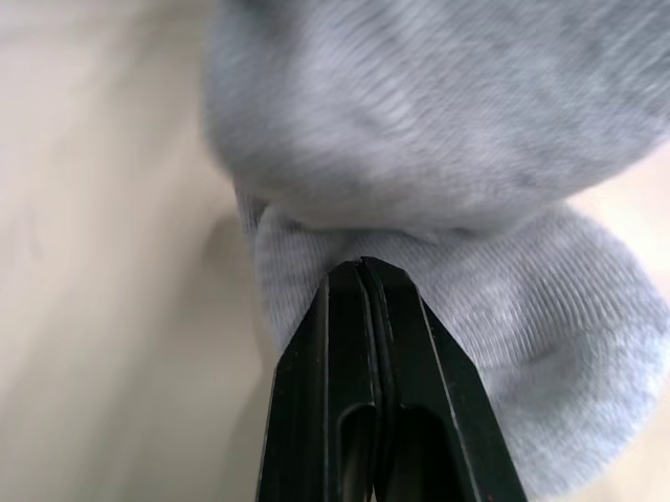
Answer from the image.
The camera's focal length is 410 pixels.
What distance separates the point at (602, 356) from the camera?
7.5 cm
In this picture, how far from the camera is the point at (414, 339)?
6.5 cm
For the point at (200, 251) and the point at (529, 283), which is farther from the camera?
The point at (200, 251)
Looking at this photo, what's the depth of the point at (288, 356)?
6.7 cm
